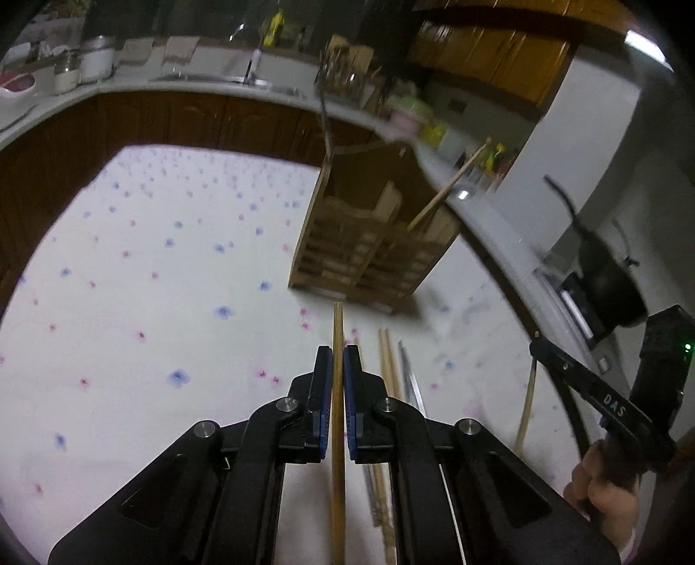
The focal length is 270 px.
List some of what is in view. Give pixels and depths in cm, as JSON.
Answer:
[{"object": "wooden caddy", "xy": [374, 235], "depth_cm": 25.3}]

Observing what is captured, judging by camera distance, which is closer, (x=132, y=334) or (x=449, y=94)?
(x=132, y=334)

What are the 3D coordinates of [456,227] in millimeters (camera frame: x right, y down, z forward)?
(126, -60, 253)

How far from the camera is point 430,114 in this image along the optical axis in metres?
1.40

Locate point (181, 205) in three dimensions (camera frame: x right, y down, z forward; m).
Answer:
(-0.220, -0.115, 0.328)

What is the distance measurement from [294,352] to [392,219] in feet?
0.51

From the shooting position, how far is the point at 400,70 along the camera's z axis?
143.9 cm

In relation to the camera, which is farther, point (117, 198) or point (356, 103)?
point (356, 103)

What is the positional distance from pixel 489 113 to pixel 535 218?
0.84 meters

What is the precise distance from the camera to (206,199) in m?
0.36

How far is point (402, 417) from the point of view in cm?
7.2

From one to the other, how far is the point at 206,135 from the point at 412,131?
3.849 ft

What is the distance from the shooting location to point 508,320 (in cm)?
42.7

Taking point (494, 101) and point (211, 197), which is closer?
point (211, 197)

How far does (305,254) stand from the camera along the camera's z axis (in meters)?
0.27

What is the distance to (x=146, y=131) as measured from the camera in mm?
873

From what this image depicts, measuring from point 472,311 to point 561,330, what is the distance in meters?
0.25

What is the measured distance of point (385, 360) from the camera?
0.913ft
